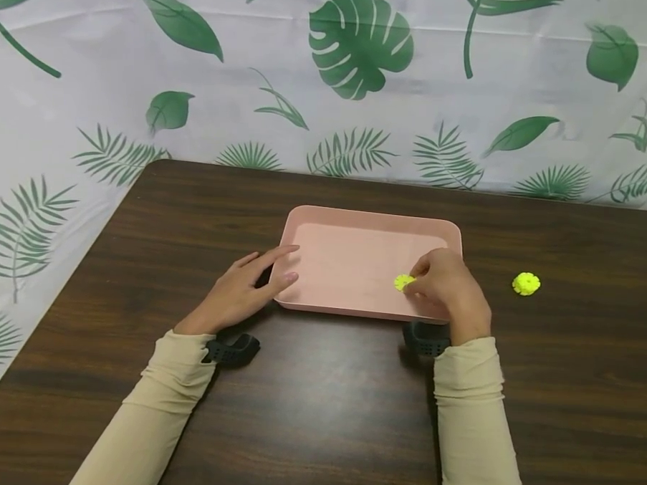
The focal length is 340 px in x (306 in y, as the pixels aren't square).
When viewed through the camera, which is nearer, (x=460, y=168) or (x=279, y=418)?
(x=279, y=418)

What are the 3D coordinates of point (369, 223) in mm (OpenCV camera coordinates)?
(81, -36, 588)

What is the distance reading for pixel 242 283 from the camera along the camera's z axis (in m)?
0.464

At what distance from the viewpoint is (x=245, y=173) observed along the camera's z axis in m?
0.684

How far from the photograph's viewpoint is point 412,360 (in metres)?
0.441

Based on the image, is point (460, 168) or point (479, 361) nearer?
point (479, 361)

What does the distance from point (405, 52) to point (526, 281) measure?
41.1 cm

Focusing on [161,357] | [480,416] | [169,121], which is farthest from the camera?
[169,121]

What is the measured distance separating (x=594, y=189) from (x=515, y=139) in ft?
0.750

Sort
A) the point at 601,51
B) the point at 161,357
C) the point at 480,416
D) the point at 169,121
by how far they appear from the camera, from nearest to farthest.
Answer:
the point at 480,416, the point at 161,357, the point at 601,51, the point at 169,121

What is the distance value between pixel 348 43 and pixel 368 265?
356mm

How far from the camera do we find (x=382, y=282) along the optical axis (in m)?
0.513

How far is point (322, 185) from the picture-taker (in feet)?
2.200

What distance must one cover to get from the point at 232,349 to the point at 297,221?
0.251 meters

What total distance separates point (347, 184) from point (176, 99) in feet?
1.064

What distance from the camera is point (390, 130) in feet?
1.914

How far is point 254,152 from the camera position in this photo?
2.130 feet

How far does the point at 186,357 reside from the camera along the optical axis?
39.0 cm

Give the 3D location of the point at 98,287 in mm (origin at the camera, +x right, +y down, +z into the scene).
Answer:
(-318, 71, 525)

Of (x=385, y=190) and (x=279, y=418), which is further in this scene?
(x=385, y=190)

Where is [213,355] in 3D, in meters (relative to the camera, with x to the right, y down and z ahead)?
(-0.128, 0.148, 0.417)

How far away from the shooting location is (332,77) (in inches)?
20.58

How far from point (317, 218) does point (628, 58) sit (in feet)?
1.717
